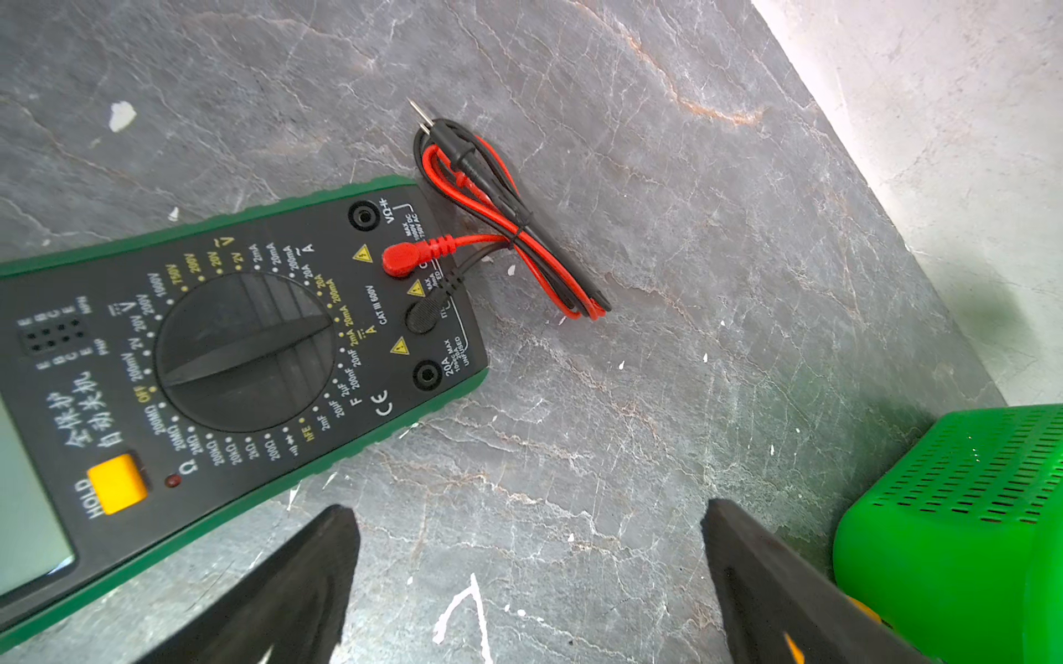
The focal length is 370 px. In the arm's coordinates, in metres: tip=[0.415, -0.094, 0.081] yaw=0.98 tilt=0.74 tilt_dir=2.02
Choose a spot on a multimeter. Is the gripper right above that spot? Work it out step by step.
Multimeter: pixel (212, 356)
Spot straight below the gripper: (464, 469)
Error right in the image: about -0.080 m
Error up in the image: about 0.042 m
Image right, in the arm's axes = (cos(yaw), sin(yaw)) = (cos(0.98), sin(0.98)) = (0.557, 0.830)
Image up, in the arm's axes = (-sin(yaw), cos(yaw)) = (-0.830, 0.557)
Move = error right * image right + error up * image up = -0.080 * (0.557, 0.830) + 0.042 * (-0.830, 0.557) = (-0.079, -0.043) m
Target = tip + move = (0.415, -0.094) + (-0.079, -0.043) = (0.336, -0.137) m
Length of the move = sqrt((-0.079)^2 + (-0.043)^2) = 0.090 m
Lined up (within 0.02 m)? 0.090 >= 0.02, so no
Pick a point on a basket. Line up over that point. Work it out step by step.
Basket: pixel (950, 538)
Spot straight below the gripper: (464, 469)
Error right in the image: about 0.227 m
Error up in the image: about -0.039 m
Image right, in the arm's axes = (cos(yaw), sin(yaw)) = (cos(0.98), sin(0.98)) = (0.557, 0.830)
Image up, in the arm's axes = (-sin(yaw), cos(yaw)) = (-0.830, 0.557)
Move = error right * image right + error up * image up = 0.227 * (0.557, 0.830) + (-0.039) * (-0.830, 0.557) = (0.159, 0.167) m
Target = tip + move = (0.415, -0.094) + (0.159, 0.167) = (0.574, 0.073) m
Length of the move = sqrt(0.159^2 + 0.167^2) = 0.231 m
Lined up to begin with (within 0.02 m)? 0.231 >= 0.02, so no
